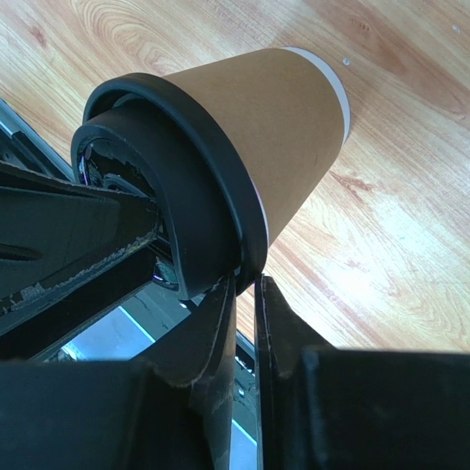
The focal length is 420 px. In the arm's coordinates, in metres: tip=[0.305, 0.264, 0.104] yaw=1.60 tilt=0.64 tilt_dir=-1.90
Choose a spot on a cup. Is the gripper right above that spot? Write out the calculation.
Cup: pixel (273, 127)
Spot straight below the gripper: (354, 170)
Offset right in the picture ≈ -0.010 m
Offset up in the picture ≈ 0.043 m
Picture right, in the arm's axes = (cos(yaw), sin(yaw)) = (cos(1.60), sin(1.60)) = (-0.029, 1.000)
Picture up, in the arm's axes = (-sin(yaw), cos(yaw)) = (-1.000, -0.029)
Move = offset right · picture right + offset up · picture up = -0.010 · (-0.029, 1.000) + 0.043 · (-1.000, -0.029) = (-0.043, -0.011) m
New position = tip + move = (0.305, 0.264) + (-0.043, -0.011) = (0.262, 0.253) m
Length of the move = √((-0.043)² + (-0.011)²) = 0.044 m
Lined up (within 0.02 m)? 0.044 ≥ 0.02, so no
